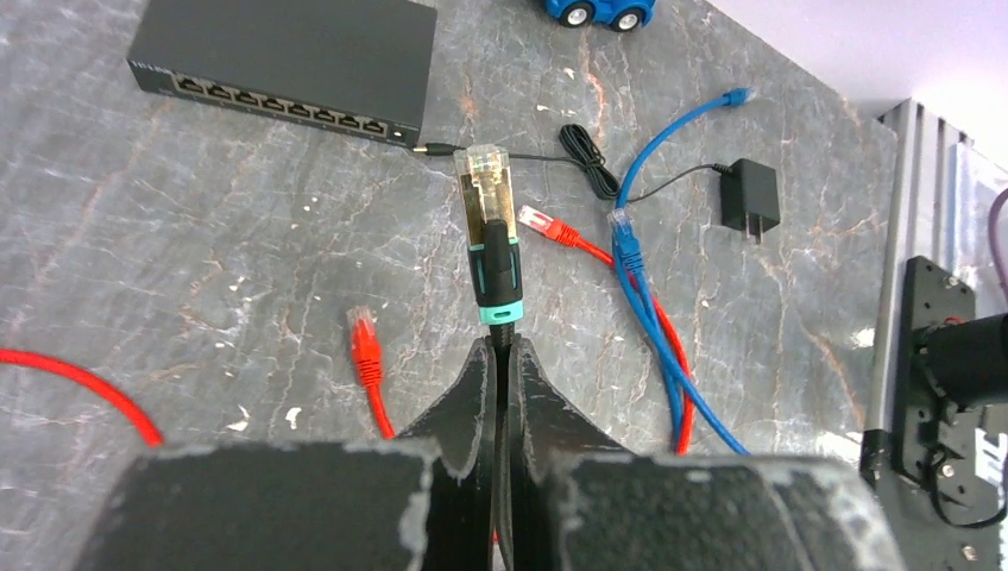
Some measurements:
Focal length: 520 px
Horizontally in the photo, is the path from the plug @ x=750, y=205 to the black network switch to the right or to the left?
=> Left.
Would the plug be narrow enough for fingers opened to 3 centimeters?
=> No.
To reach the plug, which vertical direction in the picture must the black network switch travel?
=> Down.
